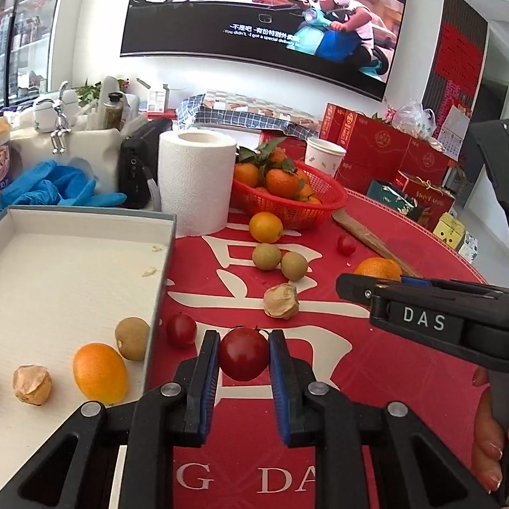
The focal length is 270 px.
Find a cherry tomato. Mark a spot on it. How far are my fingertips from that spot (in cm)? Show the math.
Where the fingertips would meet: pixel (241, 341), depth ≈ 13.1 cm
Cherry tomato: pixel (244, 354), depth ≈ 10.4 cm
Ahead = object depth - fingertip depth = 10.4 - 13.1 = -2.7 cm
Right of the fingertips ≈ 0.1 cm
Down from the fingertips ≈ -0.2 cm
Straight-line distance = √(ahead² + right² + down²) = √((-2.7)² + 0.1² + (-0.2)²) = 2.7 cm
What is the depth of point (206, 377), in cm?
8.4
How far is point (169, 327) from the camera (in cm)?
17.2
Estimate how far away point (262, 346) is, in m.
0.11
